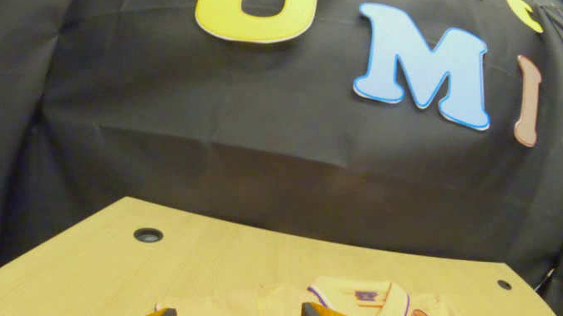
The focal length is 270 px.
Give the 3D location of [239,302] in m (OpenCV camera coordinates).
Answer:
(-0.051, 0.222, 0.310)

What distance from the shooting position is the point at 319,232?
59.3cm

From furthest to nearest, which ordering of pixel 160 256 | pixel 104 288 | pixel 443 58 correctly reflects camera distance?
pixel 443 58
pixel 160 256
pixel 104 288

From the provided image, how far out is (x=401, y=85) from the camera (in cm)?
55.8

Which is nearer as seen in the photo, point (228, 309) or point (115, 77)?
point (228, 309)

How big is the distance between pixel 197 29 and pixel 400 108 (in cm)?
52.4

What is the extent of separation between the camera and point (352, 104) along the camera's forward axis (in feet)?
1.855

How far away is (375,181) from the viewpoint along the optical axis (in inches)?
22.47

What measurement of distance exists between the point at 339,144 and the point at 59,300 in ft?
1.950

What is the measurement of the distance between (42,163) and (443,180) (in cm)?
113.3

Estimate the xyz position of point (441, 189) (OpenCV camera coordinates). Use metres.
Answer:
(0.394, 0.072, 0.563)

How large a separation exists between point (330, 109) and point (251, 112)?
17.3cm

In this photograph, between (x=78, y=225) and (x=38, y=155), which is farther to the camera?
(x=38, y=155)

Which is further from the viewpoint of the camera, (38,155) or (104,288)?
(38,155)

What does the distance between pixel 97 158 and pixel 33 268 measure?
0.433 m

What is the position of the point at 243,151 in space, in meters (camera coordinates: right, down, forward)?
(-0.084, -0.018, 0.589)

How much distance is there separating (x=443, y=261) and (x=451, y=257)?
0.213 feet

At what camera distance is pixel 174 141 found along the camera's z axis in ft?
1.939

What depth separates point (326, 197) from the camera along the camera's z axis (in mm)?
586

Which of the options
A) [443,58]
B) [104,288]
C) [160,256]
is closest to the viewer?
[104,288]

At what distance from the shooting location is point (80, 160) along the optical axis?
1.944 feet

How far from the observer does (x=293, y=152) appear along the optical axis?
0.584 metres

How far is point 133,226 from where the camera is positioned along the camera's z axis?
0.453 meters
